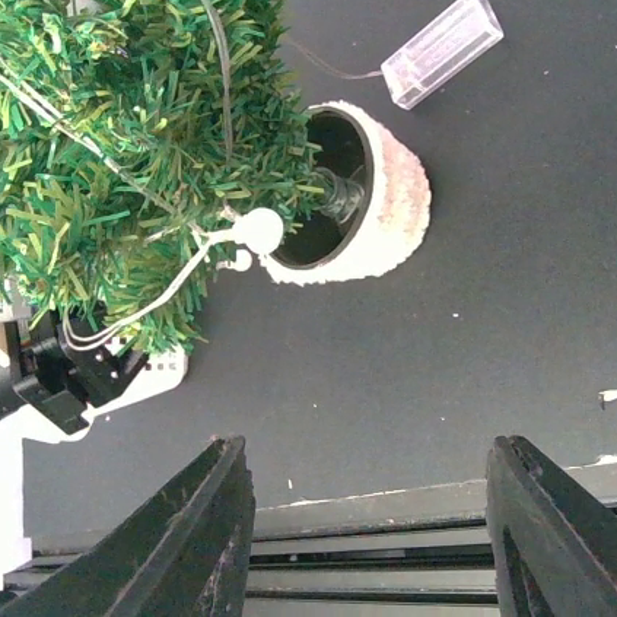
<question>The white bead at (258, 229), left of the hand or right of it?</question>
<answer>left</answer>
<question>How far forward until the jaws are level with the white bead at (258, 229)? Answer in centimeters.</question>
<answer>12.4</answer>
